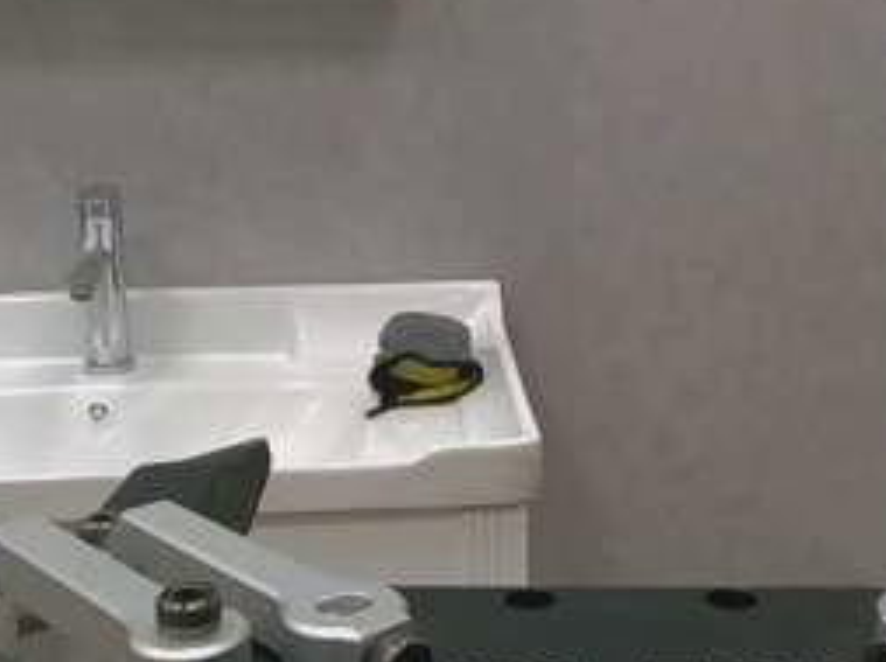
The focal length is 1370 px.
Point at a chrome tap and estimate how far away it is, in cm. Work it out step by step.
Position in the image: (99, 274)
Edge pixels: (90, 187), (103, 372)
Size in the image = √((103 − 90)² + (372 − 187)²) = 185 px
Real size ≈ 19.2 cm
Depth = focal length × real size ÷ size in the image = 1370 × 19.2 ÷ 185 = 142.2 cm
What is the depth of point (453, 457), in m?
1.02
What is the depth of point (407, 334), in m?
1.33
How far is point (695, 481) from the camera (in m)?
1.54
